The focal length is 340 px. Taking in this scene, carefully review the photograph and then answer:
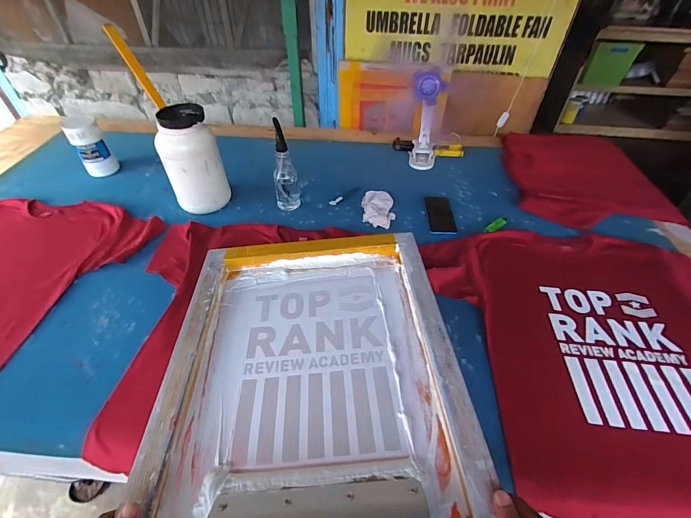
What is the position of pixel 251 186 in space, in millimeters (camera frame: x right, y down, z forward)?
(-302, -233, 1103)

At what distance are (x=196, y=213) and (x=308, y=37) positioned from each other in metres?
0.884

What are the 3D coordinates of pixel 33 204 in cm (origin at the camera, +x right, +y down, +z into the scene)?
(-95.9, -16.7, 105.8)

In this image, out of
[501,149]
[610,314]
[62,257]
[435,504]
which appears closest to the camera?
[435,504]

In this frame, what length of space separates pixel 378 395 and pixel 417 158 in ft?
3.070

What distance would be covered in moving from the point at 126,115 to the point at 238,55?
617 millimetres

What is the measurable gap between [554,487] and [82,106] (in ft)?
7.155

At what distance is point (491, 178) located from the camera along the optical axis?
1.173 meters

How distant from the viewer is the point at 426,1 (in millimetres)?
1218

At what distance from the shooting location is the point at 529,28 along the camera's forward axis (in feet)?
4.072

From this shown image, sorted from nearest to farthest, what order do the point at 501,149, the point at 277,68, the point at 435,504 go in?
the point at 435,504 < the point at 501,149 < the point at 277,68

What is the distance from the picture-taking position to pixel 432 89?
3.310 feet

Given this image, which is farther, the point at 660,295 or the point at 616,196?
the point at 616,196

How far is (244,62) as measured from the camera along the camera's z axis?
1473mm

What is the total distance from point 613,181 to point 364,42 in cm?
99.6

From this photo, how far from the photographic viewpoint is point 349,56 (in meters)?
1.349

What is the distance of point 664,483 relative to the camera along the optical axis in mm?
569

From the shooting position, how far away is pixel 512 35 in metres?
1.261

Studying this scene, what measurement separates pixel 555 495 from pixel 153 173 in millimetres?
1370

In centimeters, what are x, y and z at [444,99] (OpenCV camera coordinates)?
(40.4, -64.8, 140.2)

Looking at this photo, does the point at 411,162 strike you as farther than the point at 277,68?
No

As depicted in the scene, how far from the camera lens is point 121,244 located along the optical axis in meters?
0.923

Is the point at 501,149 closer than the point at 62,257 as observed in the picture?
No
